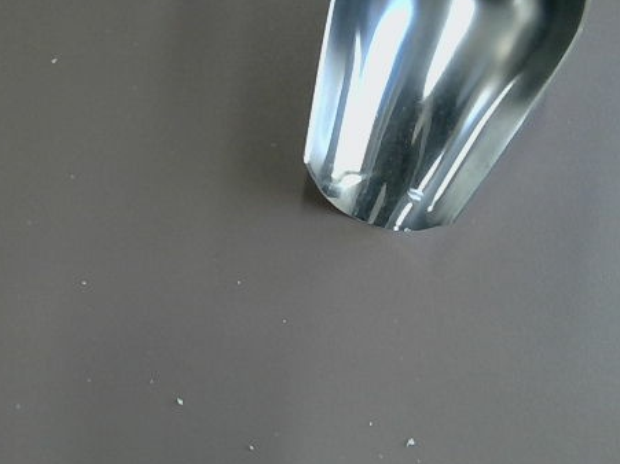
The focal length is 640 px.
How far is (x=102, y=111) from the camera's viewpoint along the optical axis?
0.951ft

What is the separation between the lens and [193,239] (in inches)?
11.23

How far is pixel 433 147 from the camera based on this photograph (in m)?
0.265

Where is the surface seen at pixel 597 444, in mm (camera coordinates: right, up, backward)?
(124, -92, -273)

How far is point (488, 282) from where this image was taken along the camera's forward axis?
0.915 feet

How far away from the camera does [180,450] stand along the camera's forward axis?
0.281 m

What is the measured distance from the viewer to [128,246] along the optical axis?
28.6 centimetres

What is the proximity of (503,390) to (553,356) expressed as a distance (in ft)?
0.086

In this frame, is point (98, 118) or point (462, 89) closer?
point (462, 89)

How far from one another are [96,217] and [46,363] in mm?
69

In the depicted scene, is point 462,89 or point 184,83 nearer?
point 462,89

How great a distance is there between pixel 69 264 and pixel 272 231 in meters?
0.093

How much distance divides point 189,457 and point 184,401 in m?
0.024

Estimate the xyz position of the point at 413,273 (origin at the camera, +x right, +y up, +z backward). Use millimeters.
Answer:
(46, -18, -280)

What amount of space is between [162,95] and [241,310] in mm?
104

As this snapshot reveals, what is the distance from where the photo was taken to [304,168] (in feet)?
0.936

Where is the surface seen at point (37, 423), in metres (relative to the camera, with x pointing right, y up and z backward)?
(-0.121, -0.085, -0.284)

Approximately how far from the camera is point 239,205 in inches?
11.22

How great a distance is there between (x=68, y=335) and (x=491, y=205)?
0.647ft

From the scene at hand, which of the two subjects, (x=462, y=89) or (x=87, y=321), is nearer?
(x=462, y=89)

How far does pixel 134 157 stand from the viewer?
0.288 metres
